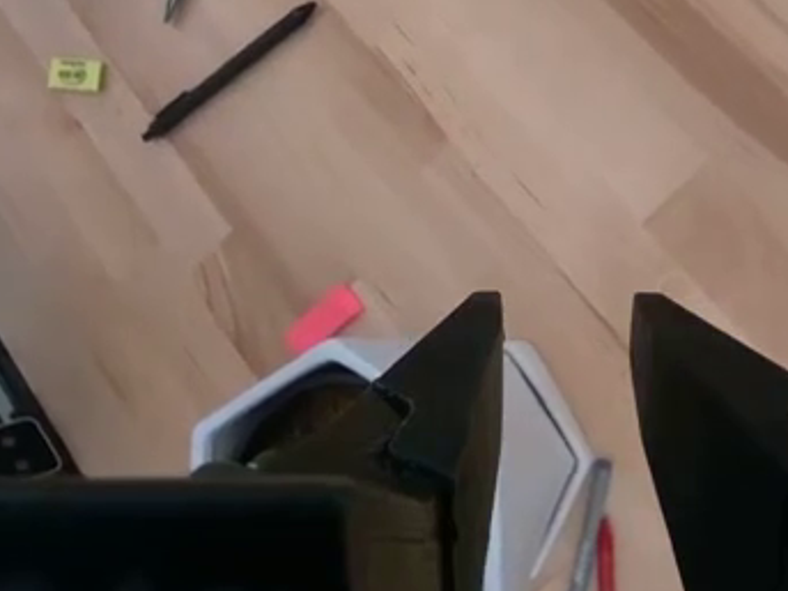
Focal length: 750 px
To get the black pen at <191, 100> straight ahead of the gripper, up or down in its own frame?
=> down
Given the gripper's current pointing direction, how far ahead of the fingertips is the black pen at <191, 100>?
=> 35.5 centimeters
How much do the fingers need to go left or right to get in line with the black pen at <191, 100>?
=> 20.5 centimeters to the left
